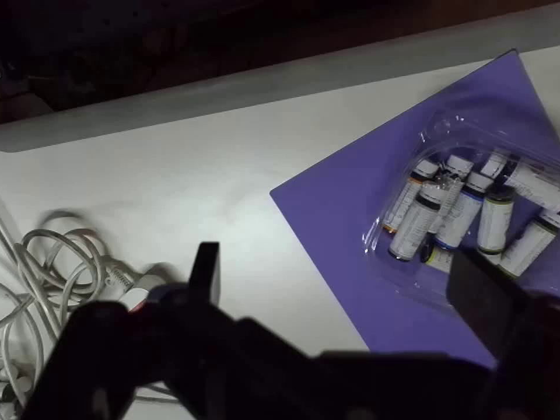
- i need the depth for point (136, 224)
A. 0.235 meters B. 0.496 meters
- B. 0.496 meters
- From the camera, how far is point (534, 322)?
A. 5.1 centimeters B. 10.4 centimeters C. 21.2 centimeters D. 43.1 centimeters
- B. 10.4 centimeters
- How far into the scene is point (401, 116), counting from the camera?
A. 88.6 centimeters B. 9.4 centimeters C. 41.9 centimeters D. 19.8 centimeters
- C. 41.9 centimeters
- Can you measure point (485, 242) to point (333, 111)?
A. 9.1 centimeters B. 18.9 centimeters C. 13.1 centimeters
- B. 18.9 centimeters
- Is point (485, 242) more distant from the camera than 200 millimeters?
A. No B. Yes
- B. Yes
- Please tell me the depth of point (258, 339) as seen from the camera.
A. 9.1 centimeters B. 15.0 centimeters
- A. 9.1 centimeters
